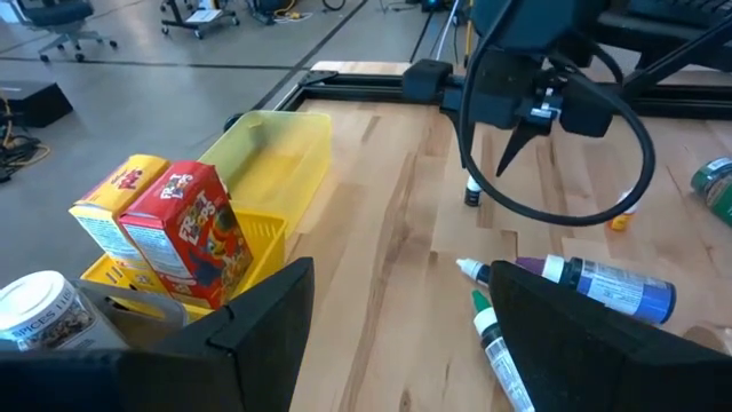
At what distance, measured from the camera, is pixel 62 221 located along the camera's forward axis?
1.807m

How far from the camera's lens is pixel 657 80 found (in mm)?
515

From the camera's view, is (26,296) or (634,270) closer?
(26,296)

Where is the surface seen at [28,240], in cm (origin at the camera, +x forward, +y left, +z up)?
(171.9, 160.1, -14.8)

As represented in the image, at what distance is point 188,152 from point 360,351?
2.198m

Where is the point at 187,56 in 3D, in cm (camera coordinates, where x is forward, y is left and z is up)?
(334.0, 165.6, 138.7)

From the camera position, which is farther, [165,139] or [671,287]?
[165,139]

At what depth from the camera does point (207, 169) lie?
309mm

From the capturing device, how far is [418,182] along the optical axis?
0.471 meters

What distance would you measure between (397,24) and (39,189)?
3.129 m

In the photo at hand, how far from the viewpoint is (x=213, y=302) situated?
330mm

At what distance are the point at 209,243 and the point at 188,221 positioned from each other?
3.4cm

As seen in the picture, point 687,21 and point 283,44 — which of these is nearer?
point 687,21

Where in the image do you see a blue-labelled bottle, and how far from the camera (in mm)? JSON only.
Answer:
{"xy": [606, 284], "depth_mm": 303}

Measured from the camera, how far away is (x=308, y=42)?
338.6 cm

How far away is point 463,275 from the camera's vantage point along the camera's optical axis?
35.8cm

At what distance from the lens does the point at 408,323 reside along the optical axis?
1.066 ft
